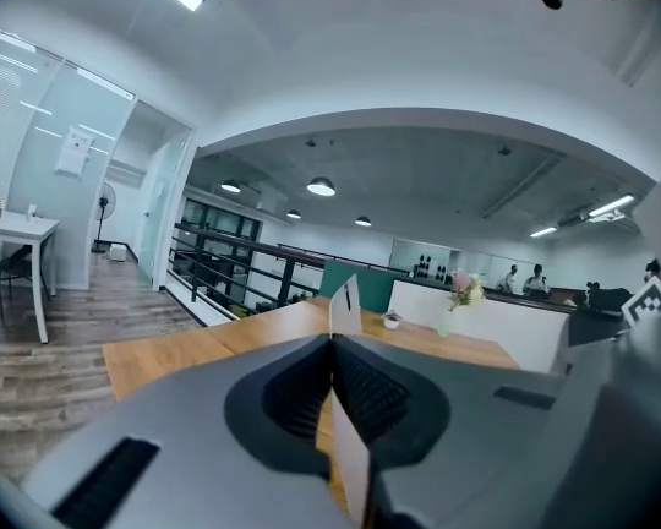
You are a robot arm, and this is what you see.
point (208, 316) further than 8.4 ft from cam Answer: No.
Distance of point (407, 104) relative to point (460, 309)? Answer: 4.5 ft or so.
Checking: how far is point (229, 91) from point (208, 316)? Answer: About 10.6 ft apart.
Point (186, 159) and point (315, 311): distance? Answer: Straight line: 9.0 ft.
What depth would a depth sensor at the camera report for point (460, 309)? Answer: Approximately 2.6 ft.
